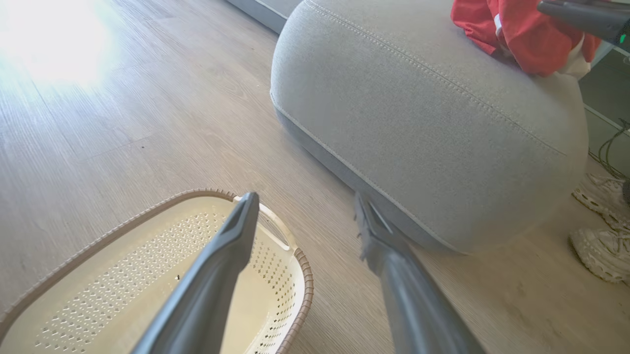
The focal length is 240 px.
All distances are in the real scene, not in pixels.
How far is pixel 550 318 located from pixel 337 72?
2.387 feet

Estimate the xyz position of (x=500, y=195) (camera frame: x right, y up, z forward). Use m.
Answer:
(0.267, -0.037, 0.335)

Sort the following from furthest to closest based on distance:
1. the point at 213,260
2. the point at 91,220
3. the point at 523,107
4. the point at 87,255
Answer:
the point at 91,220
the point at 523,107
the point at 87,255
the point at 213,260

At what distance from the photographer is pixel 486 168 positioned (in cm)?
33.3

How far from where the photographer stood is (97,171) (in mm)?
474

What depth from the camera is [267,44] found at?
100.1cm

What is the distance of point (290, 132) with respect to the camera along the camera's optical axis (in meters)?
0.60

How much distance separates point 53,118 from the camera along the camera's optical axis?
1.716ft

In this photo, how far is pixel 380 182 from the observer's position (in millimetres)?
464

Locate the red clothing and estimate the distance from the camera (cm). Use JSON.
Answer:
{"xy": [521, 39], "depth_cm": 31.4}

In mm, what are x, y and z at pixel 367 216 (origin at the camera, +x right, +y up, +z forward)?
(21, -18, 91)

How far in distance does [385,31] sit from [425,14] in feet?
0.33

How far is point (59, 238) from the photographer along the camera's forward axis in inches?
15.12

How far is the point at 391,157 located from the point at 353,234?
0.21 m

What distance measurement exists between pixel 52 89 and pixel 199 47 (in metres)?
0.44

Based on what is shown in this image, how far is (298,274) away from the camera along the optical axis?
32.0cm

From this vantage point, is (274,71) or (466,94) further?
(274,71)

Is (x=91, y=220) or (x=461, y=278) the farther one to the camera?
(x=461, y=278)
